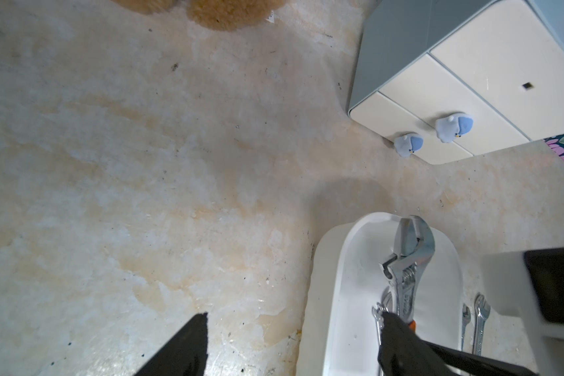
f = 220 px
<question>Do you know how far the fingertips are from the wrench at pixel x=479, y=300?</question>
<answer>40.0 centimeters</answer>
